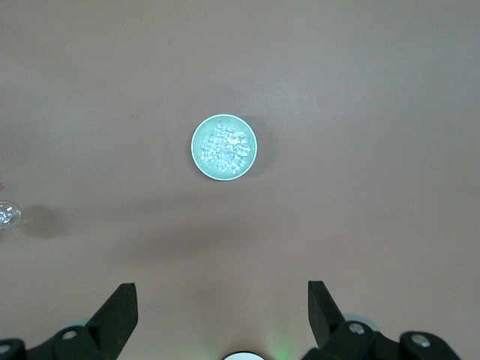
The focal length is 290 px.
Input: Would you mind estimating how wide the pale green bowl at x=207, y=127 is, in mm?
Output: 136 millimeters
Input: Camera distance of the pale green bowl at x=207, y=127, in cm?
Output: 60.7 centimeters
